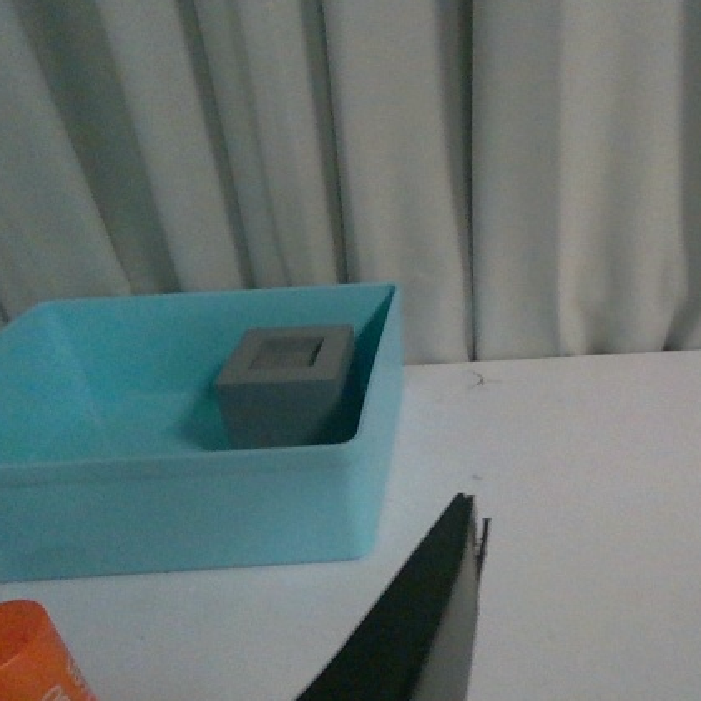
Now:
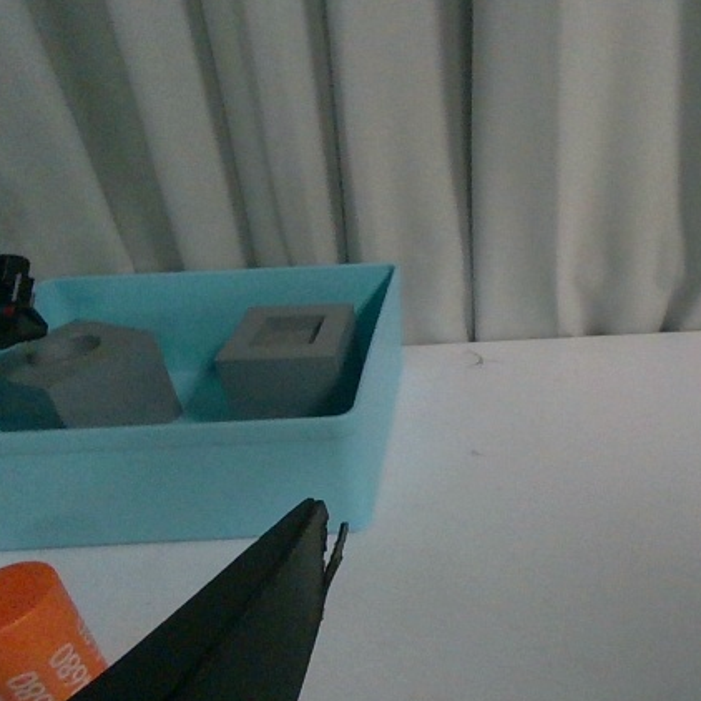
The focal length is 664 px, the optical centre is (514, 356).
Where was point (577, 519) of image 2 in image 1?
[583, 545]
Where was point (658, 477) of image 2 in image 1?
[665, 501]
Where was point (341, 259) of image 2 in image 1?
[340, 278]
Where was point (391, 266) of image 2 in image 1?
[391, 286]
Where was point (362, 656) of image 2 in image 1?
hidden
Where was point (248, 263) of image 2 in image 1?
[246, 282]
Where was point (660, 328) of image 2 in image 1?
[663, 346]
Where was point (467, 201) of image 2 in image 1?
[468, 220]
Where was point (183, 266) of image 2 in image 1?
[180, 286]
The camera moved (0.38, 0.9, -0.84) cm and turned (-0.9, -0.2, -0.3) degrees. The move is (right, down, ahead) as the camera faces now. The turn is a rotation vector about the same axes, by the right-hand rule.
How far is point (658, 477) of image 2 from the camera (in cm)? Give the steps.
In image 1: (665, 501)
Lens distortion: small
Without the rotation = (665, 501) rotated by (0.9, 0.2, 0.3) degrees = (666, 491)
Parallax in y = 491 − 477 = 14 px
Pixels from centre = 491 − 356 = 135 px
Depth = (focal length × move down − pixels from centre × move ahead) ÷ parallax = (664 × 0.9 − 135 × (-0.84)) ÷ 14 = (597.6 − (-113.4)) ÷ 14 = 711 ÷ 14 = 50.8 cm
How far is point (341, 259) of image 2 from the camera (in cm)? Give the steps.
In image 1: (340, 278)
Lens distortion: small
Without the rotation = (340, 278) rotated by (0.9, 0.2, 0.3) degrees = (343, 267)
Parallax in y = 267 − 259 = 8 px, too small to triangulate
Depth ≈ 62.7 cm
